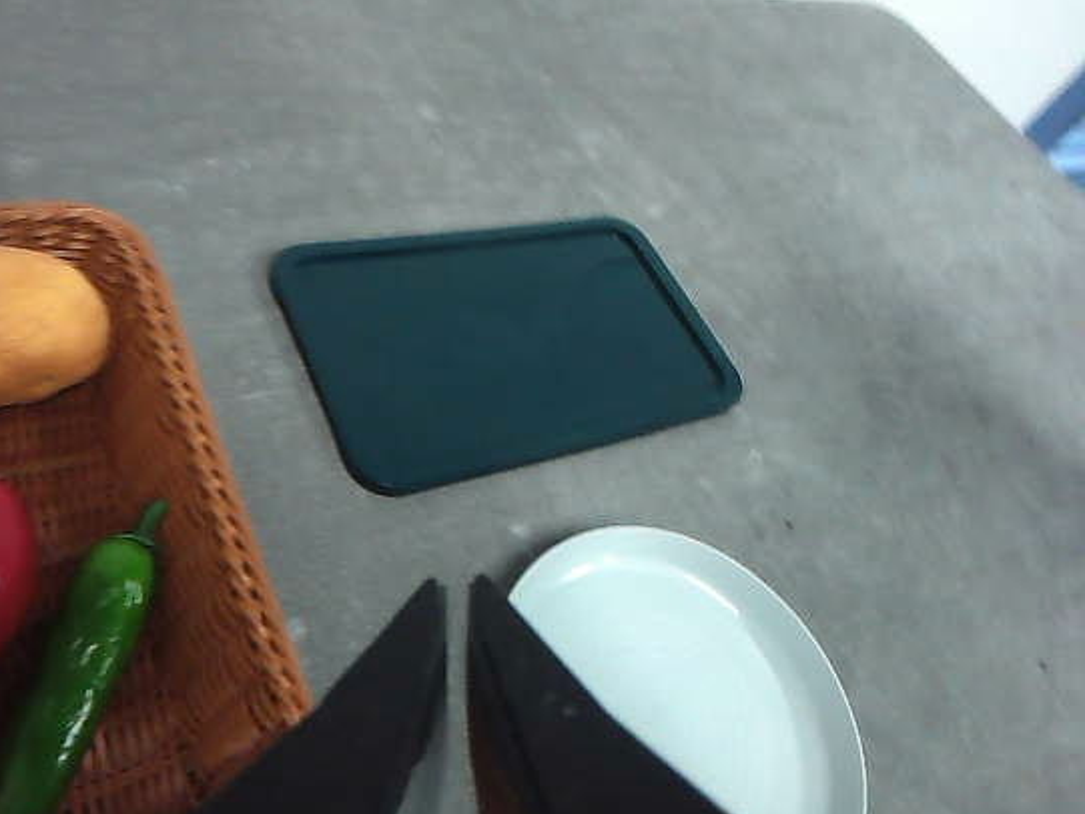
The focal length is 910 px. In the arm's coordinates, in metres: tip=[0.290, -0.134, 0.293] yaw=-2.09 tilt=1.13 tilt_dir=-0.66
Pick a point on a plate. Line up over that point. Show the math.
Plate: at (702, 688)
Spot straight below the gripper: below the image
Offset right in the image ≈ 0.197 m
Offset up in the image ≈ 0.130 m
Image right, in the arm's axes = (cos(yaw), sin(yaw)) = (cos(-2.09), sin(-2.09)) = (-0.496, -0.868)
Image up, in the arm's axes = (-sin(yaw), cos(yaw)) = (0.868, -0.496)
Move = offset right * image right + offset up * image up = 0.197 * (-0.496, -0.868) + 0.130 * (0.868, -0.496) = (0.015, -0.235) m
New position = tip + move = (0.290, -0.134) + (0.015, -0.235) = (0.305, -0.369) m
Length of the move = sqrt(0.015^2 + (-0.235)^2) = 0.235 m
Lined up already (within 0.02 m)? 0.235 >= 0.02, so no
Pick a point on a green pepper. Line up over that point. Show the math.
Green pepper: at (73, 676)
Spot straight below the gripper: below the image
Offset right in the image ≈ -0.076 m
Offset up in the image ≈ 0.082 m
Image right, in the arm's axes = (cos(yaw), sin(yaw)) = (cos(-2.09), sin(-2.09)) = (-0.496, -0.868)
Image up, in the arm's axes = (-sin(yaw), cos(yaw)) = (0.868, -0.496)
Move = offset right * image right + offset up * image up = -0.076 * (-0.496, -0.868) + 0.082 * (0.868, -0.496) = (0.109, 0.025) m
New position = tip + move = (0.290, -0.134) + (0.109, 0.025) = (0.399, -0.109) m
Length of the move = sqrt(0.109^2 + 0.025^2) = 0.112 m
Lined up already (within 0.02 m)? 0.112 >= 0.02, so no
